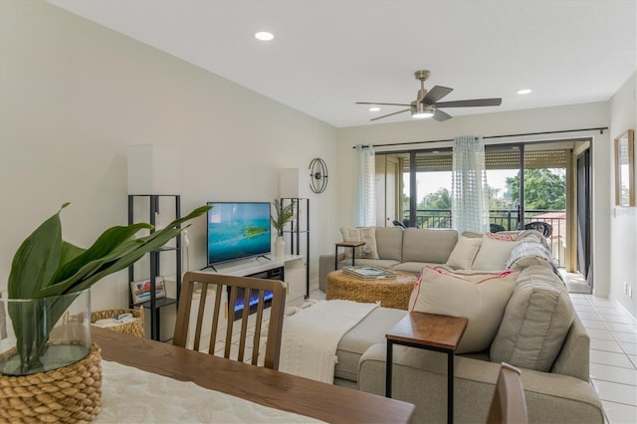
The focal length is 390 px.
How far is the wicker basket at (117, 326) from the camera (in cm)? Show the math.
Edges: (91, 322), (144, 322)
Physical size ≈ 38.7 cm
Size in the image = 144 − 91 = 53 px
Distance from the camera = focal length × physical size ÷ size in the image = 390 × 38.7 ÷ 53 = 284.8 cm
